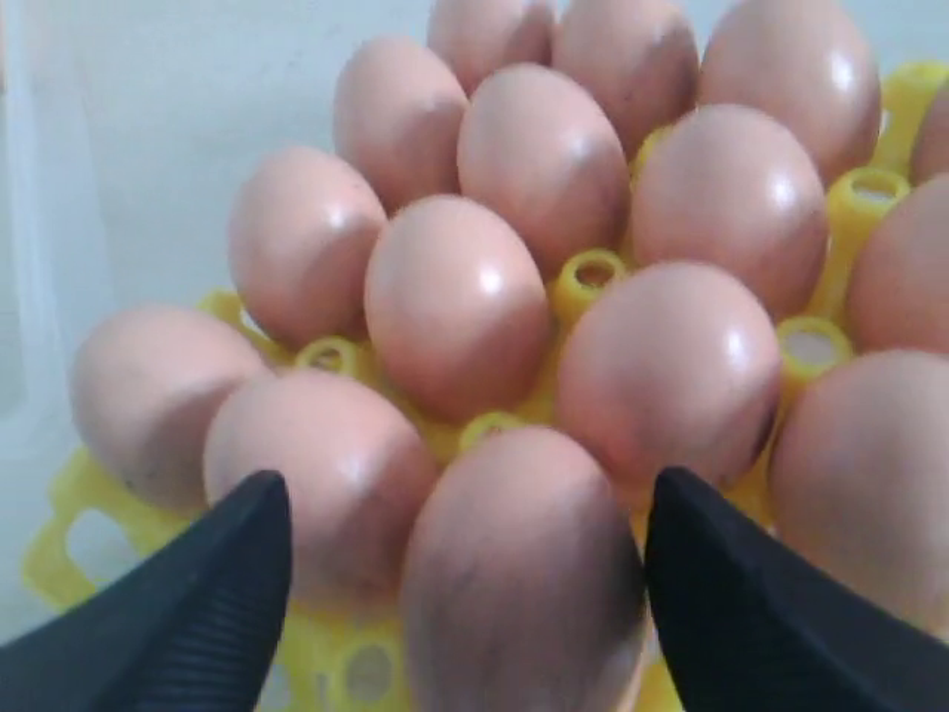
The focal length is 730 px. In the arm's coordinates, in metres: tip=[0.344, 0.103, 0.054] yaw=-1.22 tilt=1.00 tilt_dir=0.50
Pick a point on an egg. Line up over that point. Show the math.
Egg: pixel (519, 594)
Spot straight below the gripper: (468, 518)
Offset right in the picture ≈ 0.009 m
Offset up in the picture ≈ -0.014 m
Picture right, in the arm's axes = (cos(yaw), sin(yaw)) = (cos(-1.22), sin(-1.22)) = (0.344, -0.939)
Picture up, in the arm's axes = (-sin(yaw), cos(yaw)) = (0.939, 0.344)
Move = offset right * picture right + offset up * picture up = 0.009 * (0.344, -0.939) + (-0.014) * (0.939, 0.344) = (-0.010, -0.013) m
Goal = tip + move = (0.344, 0.103) + (-0.010, -0.013) = (0.334, 0.090) m
Distance to move = sqrt((-0.010)^2 + (-0.013)^2) = 0.016 m
Lined up already (within 0.02 m)? 0.016 < 0.02, so yes
